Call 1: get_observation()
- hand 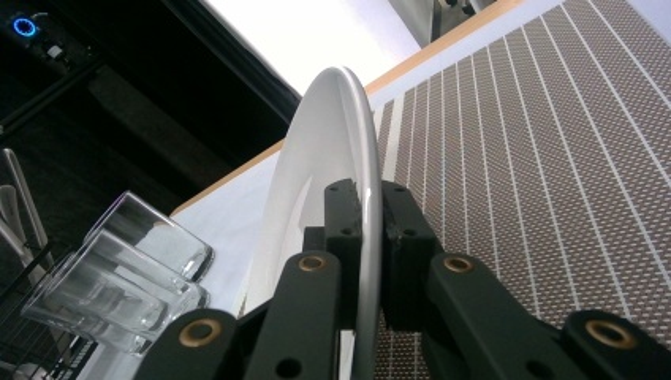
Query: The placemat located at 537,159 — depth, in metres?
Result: 0.171 m
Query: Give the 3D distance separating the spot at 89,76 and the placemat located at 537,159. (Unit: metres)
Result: 1.607 m
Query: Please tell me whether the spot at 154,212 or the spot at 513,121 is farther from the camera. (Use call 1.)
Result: the spot at 154,212
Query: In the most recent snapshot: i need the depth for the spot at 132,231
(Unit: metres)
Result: 0.317 m
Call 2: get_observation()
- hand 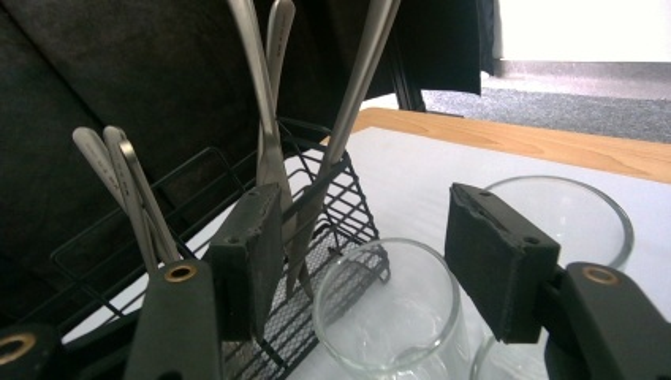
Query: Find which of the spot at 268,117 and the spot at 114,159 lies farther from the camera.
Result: the spot at 268,117
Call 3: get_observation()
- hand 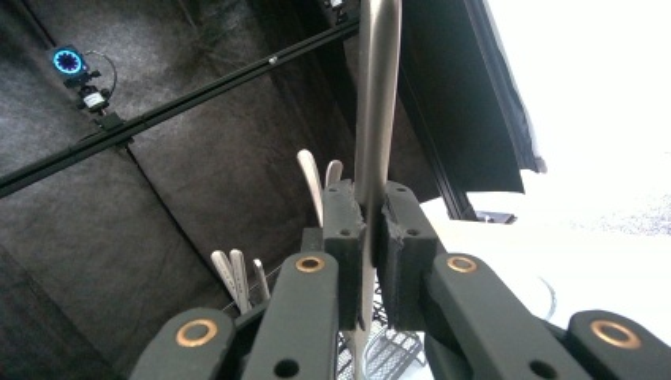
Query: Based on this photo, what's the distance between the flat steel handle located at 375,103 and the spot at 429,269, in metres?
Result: 0.041 m
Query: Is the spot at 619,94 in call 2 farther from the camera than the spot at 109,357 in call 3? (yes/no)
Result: yes
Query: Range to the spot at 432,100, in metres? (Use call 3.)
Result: 1.389 m
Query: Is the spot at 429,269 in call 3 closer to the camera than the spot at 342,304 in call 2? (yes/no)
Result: yes
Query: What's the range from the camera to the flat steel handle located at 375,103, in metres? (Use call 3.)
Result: 0.084 m
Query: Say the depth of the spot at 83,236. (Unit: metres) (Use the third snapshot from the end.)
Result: 1.176 m
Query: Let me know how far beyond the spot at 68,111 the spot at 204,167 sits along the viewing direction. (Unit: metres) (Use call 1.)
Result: 0.365 m
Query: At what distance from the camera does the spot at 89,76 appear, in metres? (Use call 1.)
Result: 1.316 m
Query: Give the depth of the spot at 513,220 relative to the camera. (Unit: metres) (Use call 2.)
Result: 0.080 m
